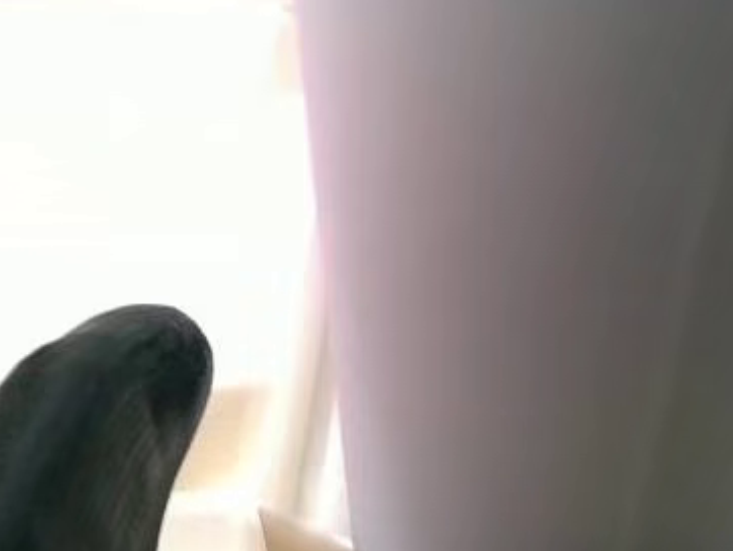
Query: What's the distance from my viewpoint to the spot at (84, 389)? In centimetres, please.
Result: 7.3
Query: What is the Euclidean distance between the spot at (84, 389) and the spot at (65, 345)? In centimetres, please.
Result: 1.0
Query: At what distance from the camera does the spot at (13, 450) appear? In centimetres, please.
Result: 6.6
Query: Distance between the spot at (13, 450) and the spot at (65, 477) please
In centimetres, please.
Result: 0.5
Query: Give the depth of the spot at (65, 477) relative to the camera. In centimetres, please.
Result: 6.7
